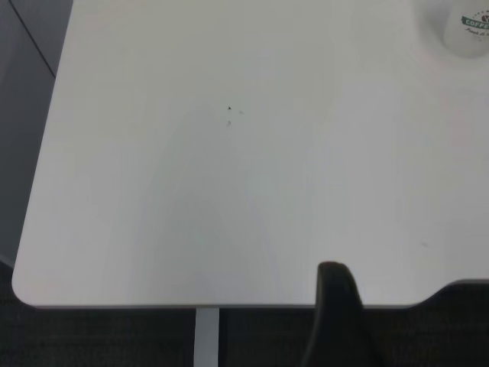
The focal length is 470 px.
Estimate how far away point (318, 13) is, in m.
0.62
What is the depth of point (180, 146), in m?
0.54
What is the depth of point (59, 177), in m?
0.53
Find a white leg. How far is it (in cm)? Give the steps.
Pixel: (206, 344)
Endpoints: (195, 337), (217, 337)
Size in pixels = 217 - 195 = 22 px
Actual size ≈ 6.2 cm
Depth = focal length * actual size / size in pixels = 470 * 6.2 / 22 = 132.5 cm
